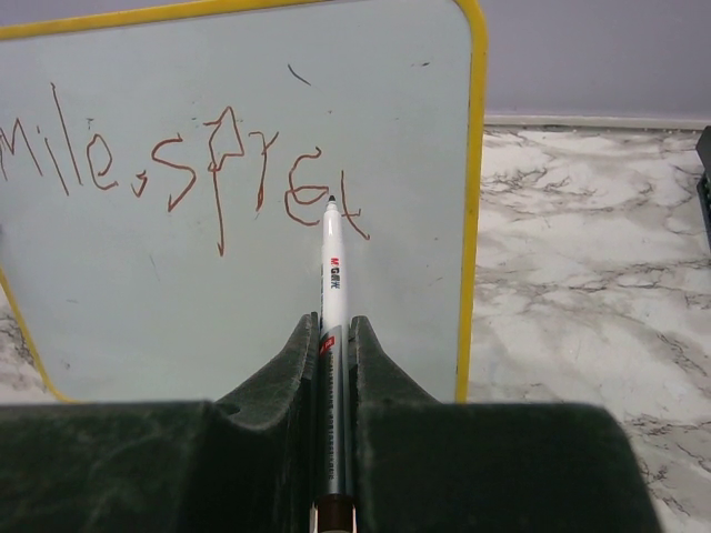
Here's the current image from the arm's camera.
Query: Which has the lower depth value, the point at (186, 304) or the point at (517, 262)?
Result: The point at (186, 304)
